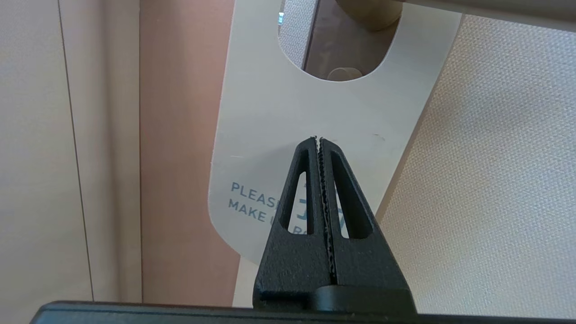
In camera coordinates, the spot at (x=500, y=103) has a depth of 13.2 cm.
Seen from the camera, the spot at (x=508, y=277) lies at a depth of 14.5 cm.
The range from the camera to the spot at (x=166, y=36) is 38.5 cm.
Of the two, the spot at (x=182, y=271) and the spot at (x=39, y=14), the one nearest the camera is the spot at (x=39, y=14).
The z-distance from the camera to the spot at (x=466, y=226) is 15.2 cm.
The range from the camera to the spot at (x=20, y=45) is 31.5 cm.
